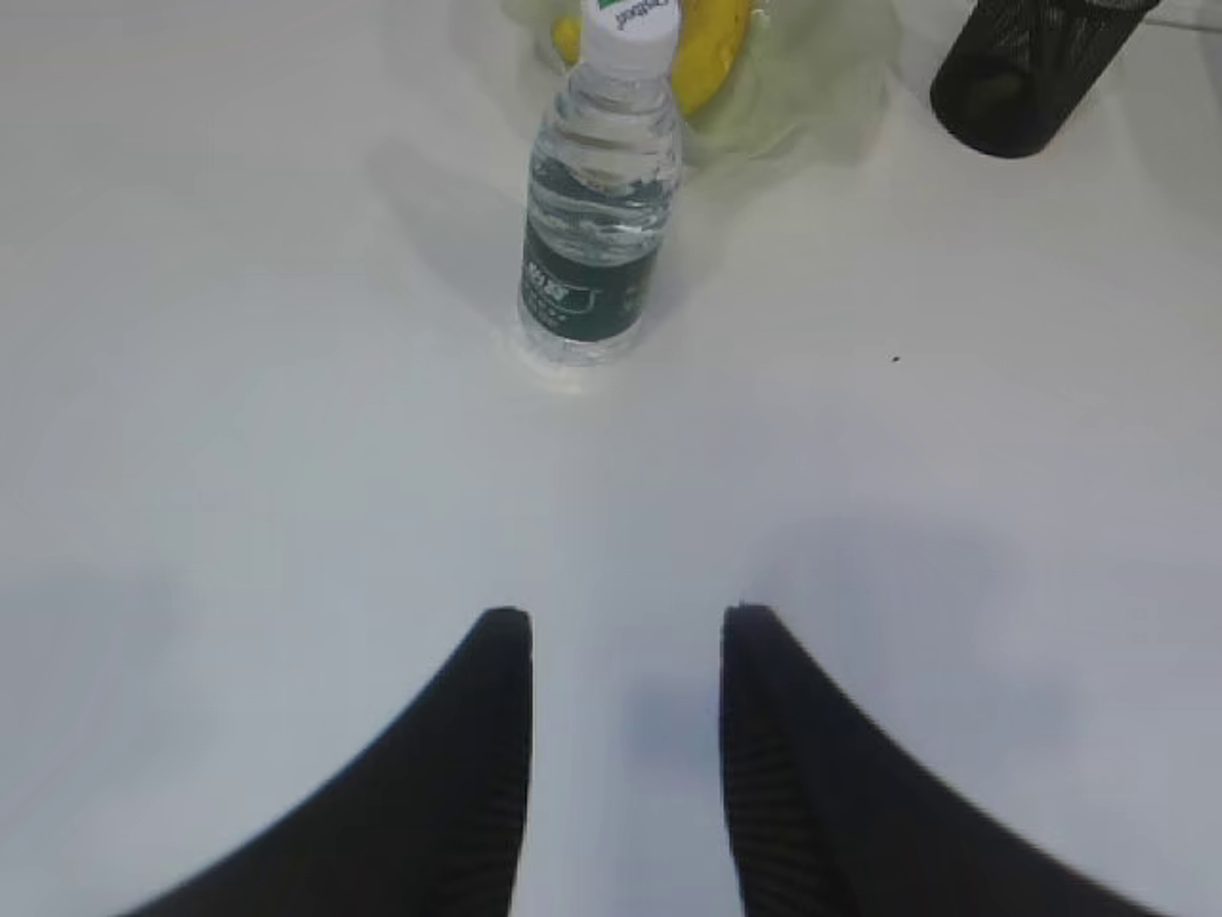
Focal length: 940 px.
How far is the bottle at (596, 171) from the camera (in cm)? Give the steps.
Physical size ≈ 5.7 cm
Edge pixels: (530, 166), (680, 179)
Apparent size = sqrt((680 - 530)^2 + (179 - 166)^2) = 151 px
Depth = focal length * physical size / apparent size = 940 * 5.7 / 151 = 35.5 cm
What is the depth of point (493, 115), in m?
0.509
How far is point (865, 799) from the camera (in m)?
0.076
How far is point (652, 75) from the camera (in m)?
0.311
